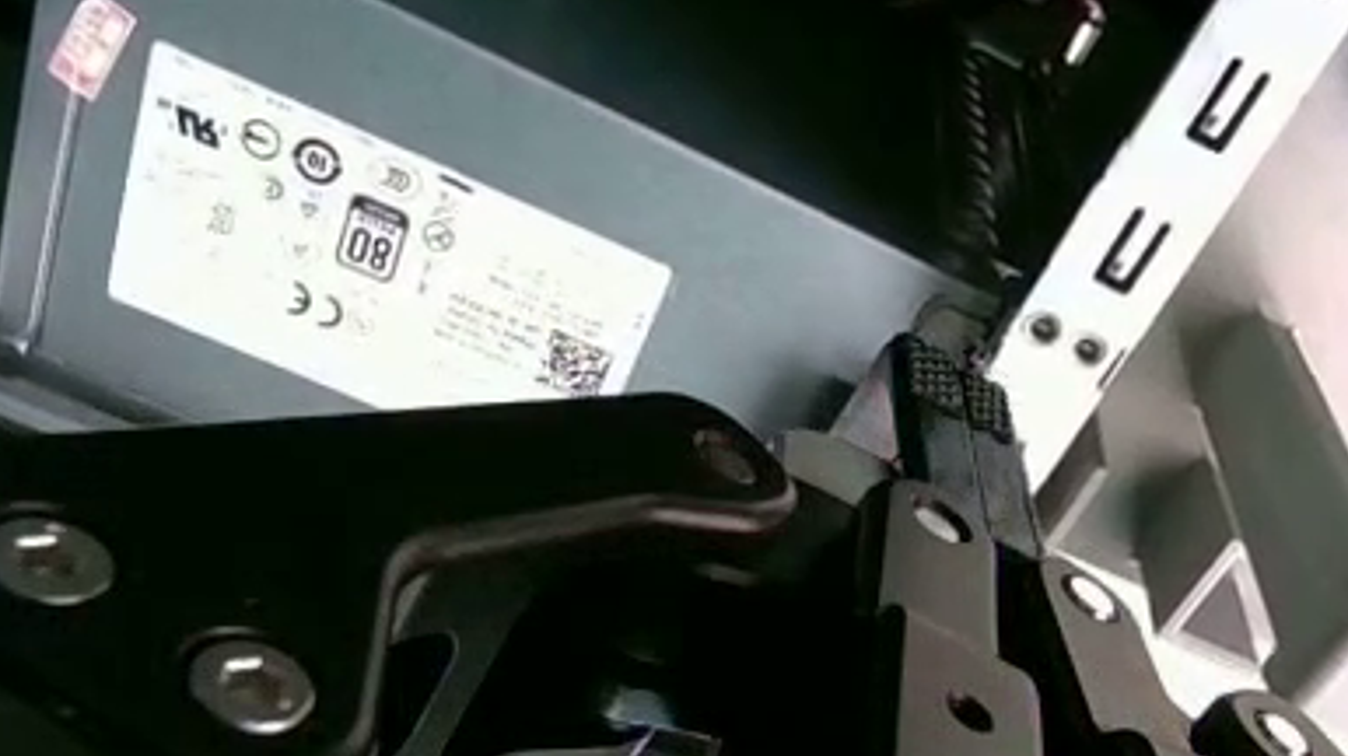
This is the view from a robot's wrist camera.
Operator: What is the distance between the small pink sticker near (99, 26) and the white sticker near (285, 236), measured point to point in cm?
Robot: roughly 3.6 cm
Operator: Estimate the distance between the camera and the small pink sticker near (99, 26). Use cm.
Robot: roughly 18.8 cm
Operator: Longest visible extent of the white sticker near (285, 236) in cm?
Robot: roughly 7.7 cm
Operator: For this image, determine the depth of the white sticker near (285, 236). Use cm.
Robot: roughly 20.4 cm
